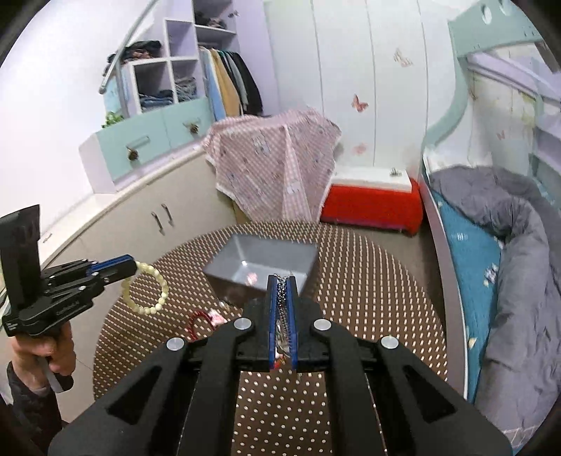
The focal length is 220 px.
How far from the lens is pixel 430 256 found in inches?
46.52

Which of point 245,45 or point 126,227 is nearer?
point 126,227

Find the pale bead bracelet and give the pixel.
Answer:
(146, 288)

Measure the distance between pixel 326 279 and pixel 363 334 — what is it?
11.2 cm

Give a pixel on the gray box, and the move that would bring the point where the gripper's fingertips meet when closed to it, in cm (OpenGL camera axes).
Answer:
(261, 261), offset (-3.2, -2.0, -23.8)

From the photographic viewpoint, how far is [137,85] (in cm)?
79.4

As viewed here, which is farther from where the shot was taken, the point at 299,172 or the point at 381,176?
the point at 381,176

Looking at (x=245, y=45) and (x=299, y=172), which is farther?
(x=245, y=45)

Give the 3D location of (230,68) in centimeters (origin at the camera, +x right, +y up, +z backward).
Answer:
(-32.9, 106.7, -112.4)

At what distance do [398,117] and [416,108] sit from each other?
16.6 cm

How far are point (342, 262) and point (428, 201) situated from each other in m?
1.150

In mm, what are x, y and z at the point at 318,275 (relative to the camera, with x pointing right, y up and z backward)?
(60, -73, -330)

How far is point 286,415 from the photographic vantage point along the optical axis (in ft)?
0.563

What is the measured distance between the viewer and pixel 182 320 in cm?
29.6

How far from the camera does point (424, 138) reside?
121.6cm

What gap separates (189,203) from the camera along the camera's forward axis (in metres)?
1.030

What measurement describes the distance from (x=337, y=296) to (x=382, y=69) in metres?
1.550

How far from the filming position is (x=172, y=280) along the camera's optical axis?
0.372 meters

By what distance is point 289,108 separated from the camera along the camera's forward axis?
1.502 m
